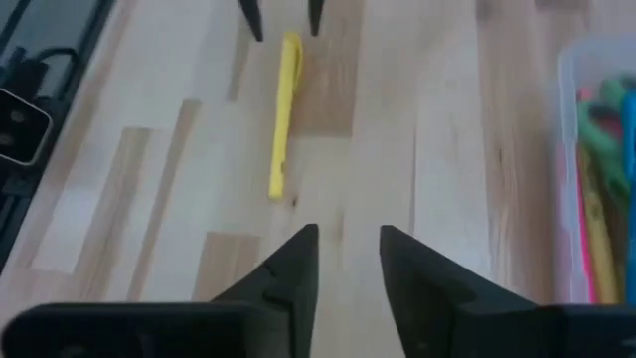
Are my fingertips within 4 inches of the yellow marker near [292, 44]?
no
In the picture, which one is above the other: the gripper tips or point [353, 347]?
the gripper tips
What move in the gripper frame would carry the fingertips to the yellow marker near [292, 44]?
left 1.2 inches / up 2.7 inches / forward 7.0 inches
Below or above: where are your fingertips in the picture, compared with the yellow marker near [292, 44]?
below
